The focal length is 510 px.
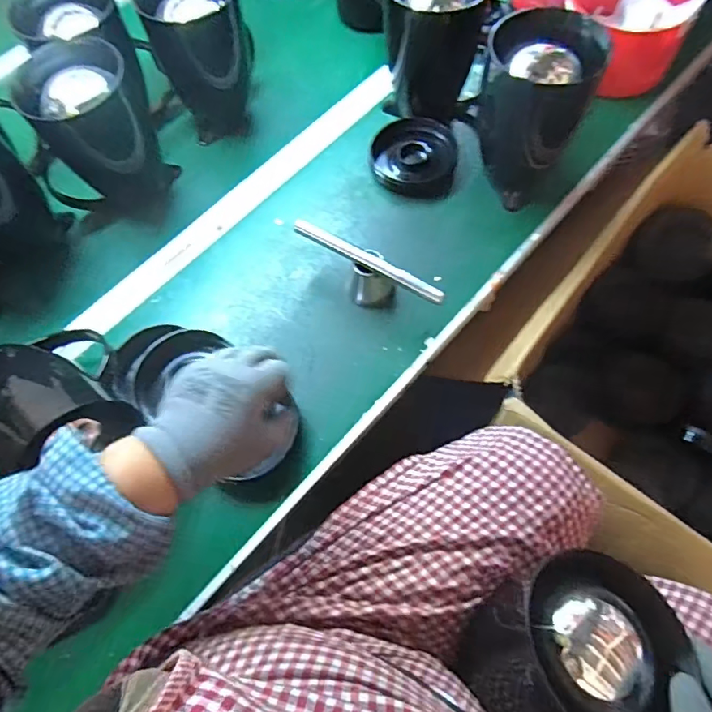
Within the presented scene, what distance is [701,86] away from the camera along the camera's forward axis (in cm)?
133.8

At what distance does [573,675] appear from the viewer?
14.31 inches

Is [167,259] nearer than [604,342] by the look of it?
Yes

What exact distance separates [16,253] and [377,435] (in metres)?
0.573

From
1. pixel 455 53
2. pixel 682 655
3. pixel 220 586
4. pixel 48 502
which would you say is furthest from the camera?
pixel 455 53

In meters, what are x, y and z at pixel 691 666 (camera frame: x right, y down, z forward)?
(0.235, 0.218, 0.354)

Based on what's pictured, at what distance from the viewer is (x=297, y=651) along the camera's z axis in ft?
1.061

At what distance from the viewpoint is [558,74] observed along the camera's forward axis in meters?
0.565

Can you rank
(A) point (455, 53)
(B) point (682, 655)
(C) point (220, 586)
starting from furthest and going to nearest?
(A) point (455, 53), (C) point (220, 586), (B) point (682, 655)

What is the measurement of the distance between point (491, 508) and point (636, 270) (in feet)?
2.116

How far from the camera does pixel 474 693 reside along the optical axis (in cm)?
39.9

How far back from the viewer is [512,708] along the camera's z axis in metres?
0.372

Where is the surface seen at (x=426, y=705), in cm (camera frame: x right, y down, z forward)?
(4.2, 21.1, 30.6)

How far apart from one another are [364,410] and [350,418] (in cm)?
1.9

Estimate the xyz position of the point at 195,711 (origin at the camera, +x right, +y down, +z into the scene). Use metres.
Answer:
(-0.070, 0.156, 0.222)

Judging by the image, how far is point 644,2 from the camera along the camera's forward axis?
744 millimetres

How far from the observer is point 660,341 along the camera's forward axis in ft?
2.902

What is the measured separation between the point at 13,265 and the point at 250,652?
2.167ft

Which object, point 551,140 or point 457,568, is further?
point 551,140

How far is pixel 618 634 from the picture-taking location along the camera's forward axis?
1.230ft

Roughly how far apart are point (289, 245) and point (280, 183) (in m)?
0.120

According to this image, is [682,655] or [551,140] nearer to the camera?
[682,655]

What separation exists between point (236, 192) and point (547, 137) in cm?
42.3
